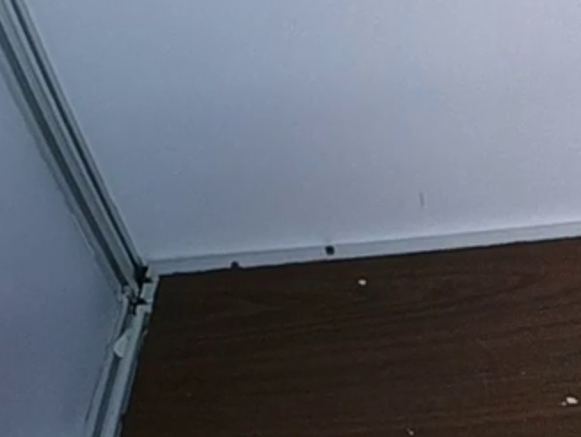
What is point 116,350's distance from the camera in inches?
21.67

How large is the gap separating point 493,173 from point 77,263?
392 millimetres

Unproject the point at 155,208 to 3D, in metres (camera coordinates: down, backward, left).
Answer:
(-0.010, -0.579, 0.133)

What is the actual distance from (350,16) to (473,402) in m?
0.307

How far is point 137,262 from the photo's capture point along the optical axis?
0.621m

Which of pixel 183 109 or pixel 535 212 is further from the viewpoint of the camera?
pixel 535 212

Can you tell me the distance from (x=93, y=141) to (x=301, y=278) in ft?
0.762

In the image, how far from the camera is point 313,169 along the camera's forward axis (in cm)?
53.6

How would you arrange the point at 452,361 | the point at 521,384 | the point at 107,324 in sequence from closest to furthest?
1. the point at 521,384
2. the point at 452,361
3. the point at 107,324

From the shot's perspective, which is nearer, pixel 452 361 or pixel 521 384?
pixel 521 384

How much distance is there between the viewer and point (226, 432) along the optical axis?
44.6cm

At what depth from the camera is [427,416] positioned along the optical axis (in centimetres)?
42.6

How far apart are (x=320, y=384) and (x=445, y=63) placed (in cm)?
27.5

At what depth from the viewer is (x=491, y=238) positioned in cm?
55.2

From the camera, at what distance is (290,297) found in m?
0.544

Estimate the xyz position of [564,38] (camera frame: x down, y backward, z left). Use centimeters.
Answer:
(-14.5, -43.2, -21.9)

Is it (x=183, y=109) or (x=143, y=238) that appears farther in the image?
(x=143, y=238)

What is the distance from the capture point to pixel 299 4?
436mm

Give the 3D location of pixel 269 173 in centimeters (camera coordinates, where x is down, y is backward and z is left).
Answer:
(-4.1, -54.2, 1.9)

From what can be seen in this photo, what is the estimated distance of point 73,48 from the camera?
0.468m

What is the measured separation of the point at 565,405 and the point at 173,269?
1.306 ft

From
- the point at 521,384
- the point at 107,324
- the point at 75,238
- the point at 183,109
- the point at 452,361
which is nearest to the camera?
the point at 521,384

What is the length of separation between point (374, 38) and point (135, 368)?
1.134ft
